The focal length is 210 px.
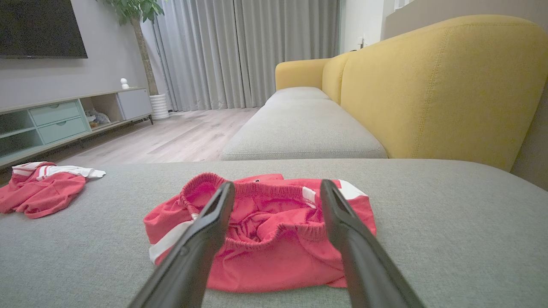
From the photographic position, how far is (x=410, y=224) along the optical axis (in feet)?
0.891

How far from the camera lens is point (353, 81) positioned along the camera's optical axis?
1198mm

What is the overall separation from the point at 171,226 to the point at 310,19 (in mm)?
3836

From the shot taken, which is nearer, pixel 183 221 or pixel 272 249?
pixel 272 249

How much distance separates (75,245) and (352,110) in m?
1.261

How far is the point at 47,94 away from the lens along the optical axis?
1943 mm

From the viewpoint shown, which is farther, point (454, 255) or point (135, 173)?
point (135, 173)

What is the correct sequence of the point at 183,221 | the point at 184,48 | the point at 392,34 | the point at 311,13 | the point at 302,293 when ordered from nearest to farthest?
the point at 302,293 < the point at 183,221 < the point at 392,34 < the point at 311,13 < the point at 184,48

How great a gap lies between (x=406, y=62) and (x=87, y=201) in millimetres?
853

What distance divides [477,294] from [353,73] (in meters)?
1.254

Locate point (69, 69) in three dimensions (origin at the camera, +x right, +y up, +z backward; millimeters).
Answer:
(-2167, 1081, -2132)

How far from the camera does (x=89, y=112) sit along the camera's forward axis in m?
2.273

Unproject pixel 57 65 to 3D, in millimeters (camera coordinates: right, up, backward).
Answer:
(-2180, 1062, -2008)

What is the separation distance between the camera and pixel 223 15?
3.241m

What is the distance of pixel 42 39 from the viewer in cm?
179.9

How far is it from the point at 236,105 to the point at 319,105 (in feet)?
9.203

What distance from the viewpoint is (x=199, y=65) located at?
3574 millimetres

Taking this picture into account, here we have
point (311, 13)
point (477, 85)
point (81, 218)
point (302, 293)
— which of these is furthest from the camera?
point (311, 13)

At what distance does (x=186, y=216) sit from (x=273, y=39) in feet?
12.339

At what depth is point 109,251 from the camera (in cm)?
26.3

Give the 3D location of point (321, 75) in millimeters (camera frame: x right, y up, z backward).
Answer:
(596, 1207, -2656)

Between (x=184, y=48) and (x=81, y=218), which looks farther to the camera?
(x=184, y=48)

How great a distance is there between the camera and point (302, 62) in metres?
2.726
